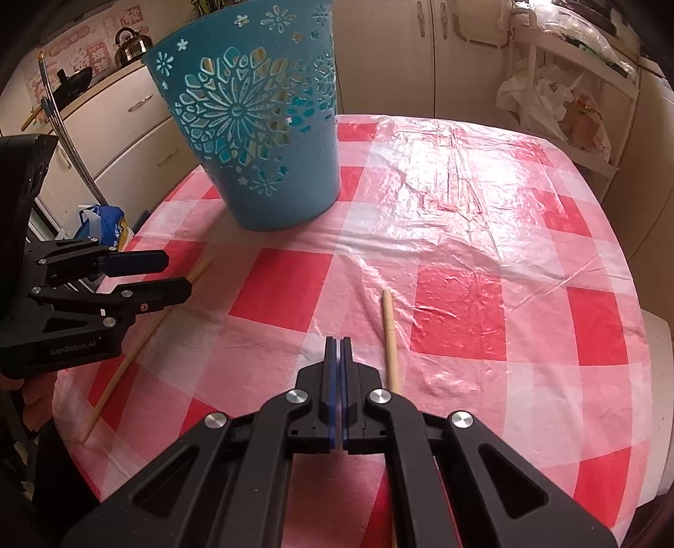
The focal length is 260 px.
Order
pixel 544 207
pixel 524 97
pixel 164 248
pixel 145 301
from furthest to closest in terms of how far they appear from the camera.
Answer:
pixel 524 97 > pixel 164 248 > pixel 544 207 > pixel 145 301

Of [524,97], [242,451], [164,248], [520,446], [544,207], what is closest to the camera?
[242,451]

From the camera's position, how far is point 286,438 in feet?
0.201

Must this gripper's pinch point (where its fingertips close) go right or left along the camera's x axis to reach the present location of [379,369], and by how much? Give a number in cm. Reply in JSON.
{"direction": "right", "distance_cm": 1.9}

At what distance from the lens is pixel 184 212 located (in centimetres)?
23.3

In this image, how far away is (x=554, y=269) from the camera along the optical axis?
13.6cm

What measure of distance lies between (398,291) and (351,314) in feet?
0.100

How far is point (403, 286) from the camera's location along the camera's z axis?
0.150 meters

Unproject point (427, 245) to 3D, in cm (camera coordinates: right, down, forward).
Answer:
(5.9, -2.4, 16.4)

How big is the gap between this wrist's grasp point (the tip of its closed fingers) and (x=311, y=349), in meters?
0.016

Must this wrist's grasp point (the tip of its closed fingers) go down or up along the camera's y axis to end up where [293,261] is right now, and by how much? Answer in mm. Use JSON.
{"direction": "up", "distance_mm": 51}

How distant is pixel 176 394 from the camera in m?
0.124

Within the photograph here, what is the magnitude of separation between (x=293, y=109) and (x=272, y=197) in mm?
64

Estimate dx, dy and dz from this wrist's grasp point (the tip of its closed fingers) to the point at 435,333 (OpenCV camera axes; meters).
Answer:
(0.050, -0.009, 0.001)

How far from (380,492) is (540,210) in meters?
0.235

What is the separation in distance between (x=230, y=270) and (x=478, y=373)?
0.172 meters

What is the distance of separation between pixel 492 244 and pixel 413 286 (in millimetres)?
70

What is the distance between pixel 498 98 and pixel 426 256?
0.693m

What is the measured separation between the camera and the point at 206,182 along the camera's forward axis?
26.2 centimetres

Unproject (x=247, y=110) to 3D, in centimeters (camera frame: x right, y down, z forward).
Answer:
(-4.9, -9.2, 11.0)

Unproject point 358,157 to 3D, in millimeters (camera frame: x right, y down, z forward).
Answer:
(20, -126, 242)

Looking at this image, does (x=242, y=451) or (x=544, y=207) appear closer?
(x=242, y=451)

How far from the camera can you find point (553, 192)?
179 millimetres

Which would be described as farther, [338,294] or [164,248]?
[164,248]

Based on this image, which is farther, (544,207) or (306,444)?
(544,207)

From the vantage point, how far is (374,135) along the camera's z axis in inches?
10.64

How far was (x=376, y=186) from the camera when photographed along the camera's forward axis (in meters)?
0.209
